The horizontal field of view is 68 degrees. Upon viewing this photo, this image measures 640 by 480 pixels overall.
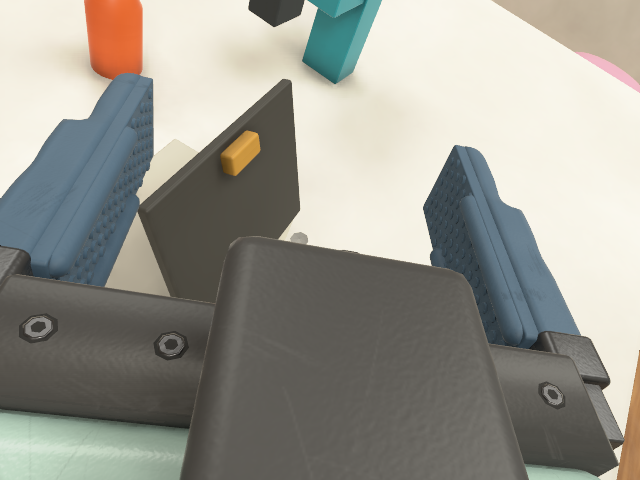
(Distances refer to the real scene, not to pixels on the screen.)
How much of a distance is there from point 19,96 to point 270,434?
556mm

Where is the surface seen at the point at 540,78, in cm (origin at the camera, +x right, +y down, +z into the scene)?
(39.7, -29.0, 84.8)

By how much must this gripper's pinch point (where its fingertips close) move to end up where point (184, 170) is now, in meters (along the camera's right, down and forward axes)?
(-0.067, -0.007, 0.098)

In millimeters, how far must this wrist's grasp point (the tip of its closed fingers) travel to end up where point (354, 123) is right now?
477

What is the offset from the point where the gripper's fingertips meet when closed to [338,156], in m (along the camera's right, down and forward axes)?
(0.028, -0.071, 0.412)

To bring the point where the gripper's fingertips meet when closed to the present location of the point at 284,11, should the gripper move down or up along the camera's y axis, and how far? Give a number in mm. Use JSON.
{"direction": "up", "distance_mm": 185}

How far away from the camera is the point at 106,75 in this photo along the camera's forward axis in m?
0.527

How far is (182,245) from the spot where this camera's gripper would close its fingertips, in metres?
0.135

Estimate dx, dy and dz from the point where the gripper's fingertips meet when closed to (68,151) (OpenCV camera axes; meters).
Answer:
(-0.051, 0.010, -0.050)

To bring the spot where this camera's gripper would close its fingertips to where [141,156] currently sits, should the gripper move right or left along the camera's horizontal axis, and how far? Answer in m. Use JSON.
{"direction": "left", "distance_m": 0.046}

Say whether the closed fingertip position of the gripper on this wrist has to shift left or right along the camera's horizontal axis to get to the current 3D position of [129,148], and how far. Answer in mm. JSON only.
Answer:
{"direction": "left", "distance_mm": 41}

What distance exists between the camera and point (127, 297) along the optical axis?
0.234 feet

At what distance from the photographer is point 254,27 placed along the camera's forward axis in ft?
2.213

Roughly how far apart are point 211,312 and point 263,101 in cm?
25.3

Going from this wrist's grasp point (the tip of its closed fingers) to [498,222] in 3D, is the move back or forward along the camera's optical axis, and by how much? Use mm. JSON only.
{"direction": "back", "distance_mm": 30}

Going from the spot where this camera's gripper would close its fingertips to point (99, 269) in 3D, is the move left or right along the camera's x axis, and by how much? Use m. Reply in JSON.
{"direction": "left", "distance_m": 0.047}

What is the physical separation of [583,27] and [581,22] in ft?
0.105

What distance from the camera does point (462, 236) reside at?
13.5cm

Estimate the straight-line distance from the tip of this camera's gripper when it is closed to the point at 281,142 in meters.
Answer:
0.189

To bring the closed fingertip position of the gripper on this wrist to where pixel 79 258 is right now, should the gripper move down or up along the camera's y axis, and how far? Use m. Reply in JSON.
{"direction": "down", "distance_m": 0.034}
